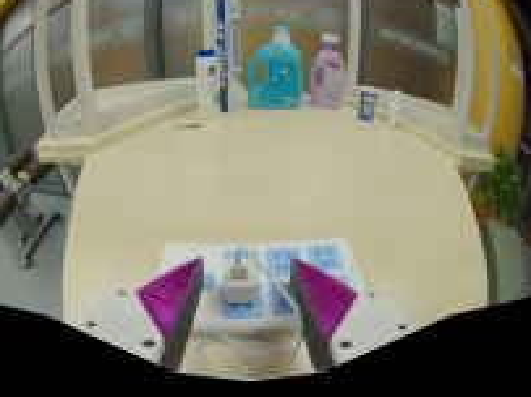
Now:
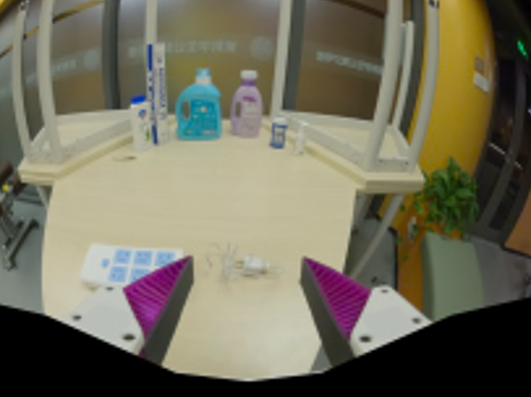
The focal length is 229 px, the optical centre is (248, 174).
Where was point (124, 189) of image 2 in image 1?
[198, 159]
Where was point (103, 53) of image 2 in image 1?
[145, 19]
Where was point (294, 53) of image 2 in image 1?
[362, 26]
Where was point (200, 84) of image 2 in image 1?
[278, 44]
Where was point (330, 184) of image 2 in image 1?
[434, 158]
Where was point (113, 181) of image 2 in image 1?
[178, 150]
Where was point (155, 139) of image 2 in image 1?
[224, 106]
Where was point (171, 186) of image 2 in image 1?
[268, 155]
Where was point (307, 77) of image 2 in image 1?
[373, 53]
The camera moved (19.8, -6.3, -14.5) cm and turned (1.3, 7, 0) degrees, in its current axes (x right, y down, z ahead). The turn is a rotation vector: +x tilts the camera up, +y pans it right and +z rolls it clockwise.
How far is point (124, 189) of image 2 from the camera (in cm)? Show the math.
In image 1: (198, 159)
Lens distortion: too large to triangulate
Depth ≈ 58.1 cm
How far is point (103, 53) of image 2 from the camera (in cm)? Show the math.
In image 1: (145, 19)
Lens distortion: too large to triangulate
Depth ≈ 90.6 cm
